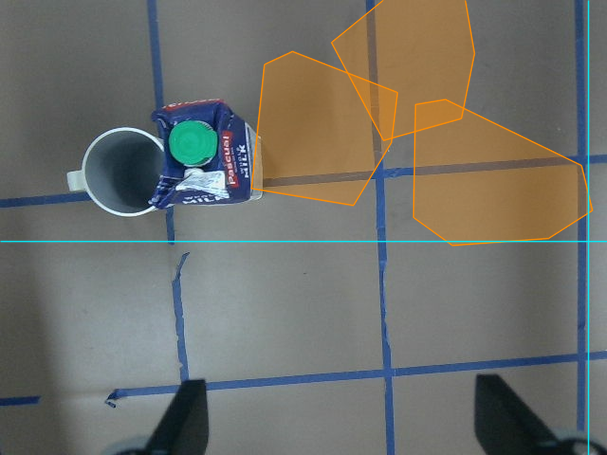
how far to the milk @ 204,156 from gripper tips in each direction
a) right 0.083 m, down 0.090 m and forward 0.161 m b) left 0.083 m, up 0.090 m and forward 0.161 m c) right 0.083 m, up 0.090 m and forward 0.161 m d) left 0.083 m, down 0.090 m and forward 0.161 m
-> b)
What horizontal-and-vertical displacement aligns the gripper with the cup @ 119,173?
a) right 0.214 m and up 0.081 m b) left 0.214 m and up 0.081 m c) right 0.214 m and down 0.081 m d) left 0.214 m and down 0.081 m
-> b)
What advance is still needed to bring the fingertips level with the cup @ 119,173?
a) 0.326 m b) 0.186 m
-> a)
